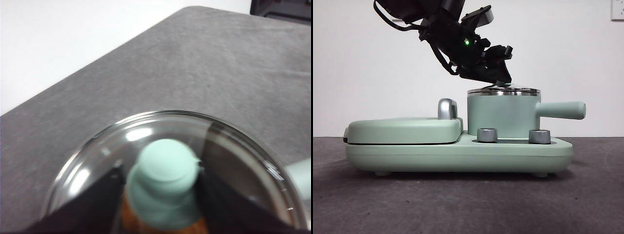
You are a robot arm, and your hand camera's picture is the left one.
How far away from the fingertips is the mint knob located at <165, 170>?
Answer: 30 mm
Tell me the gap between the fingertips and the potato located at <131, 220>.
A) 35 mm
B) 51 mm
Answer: A) 35 mm
